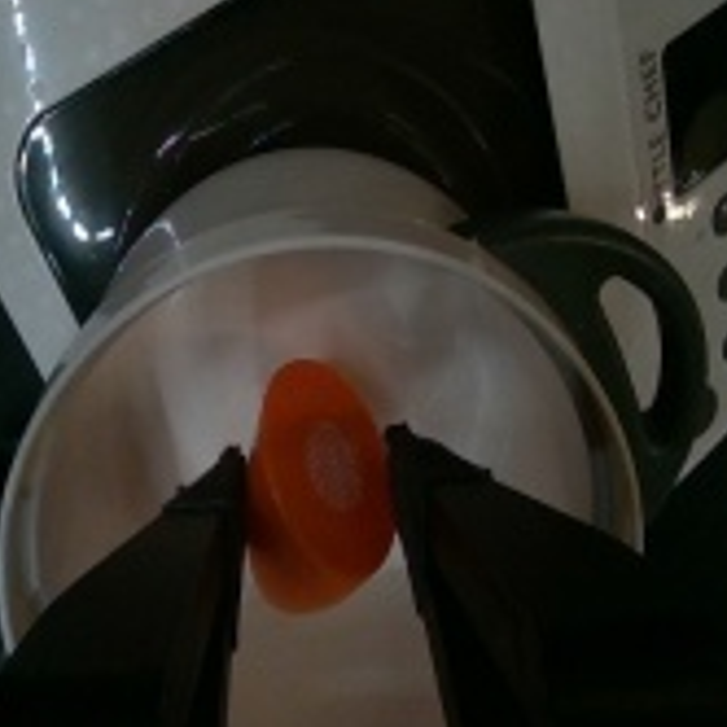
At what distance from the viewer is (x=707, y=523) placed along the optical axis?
272 mm

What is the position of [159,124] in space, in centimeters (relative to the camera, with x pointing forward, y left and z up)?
(17.6, 5.3, 4.7)

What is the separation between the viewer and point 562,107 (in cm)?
18.1

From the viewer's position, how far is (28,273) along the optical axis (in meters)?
0.179

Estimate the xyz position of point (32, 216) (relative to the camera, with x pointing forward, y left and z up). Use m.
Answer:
(0.175, 0.088, 0.029)

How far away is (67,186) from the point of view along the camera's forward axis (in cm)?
17.7

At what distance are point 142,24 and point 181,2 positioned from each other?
0.034ft

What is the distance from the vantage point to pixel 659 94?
0.185 meters

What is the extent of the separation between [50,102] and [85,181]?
0.019 m

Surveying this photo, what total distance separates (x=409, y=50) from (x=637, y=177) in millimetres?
68

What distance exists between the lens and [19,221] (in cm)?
17.4

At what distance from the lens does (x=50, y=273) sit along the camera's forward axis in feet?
0.594

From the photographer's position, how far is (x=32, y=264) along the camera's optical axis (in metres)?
0.179

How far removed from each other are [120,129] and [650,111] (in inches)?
5.47
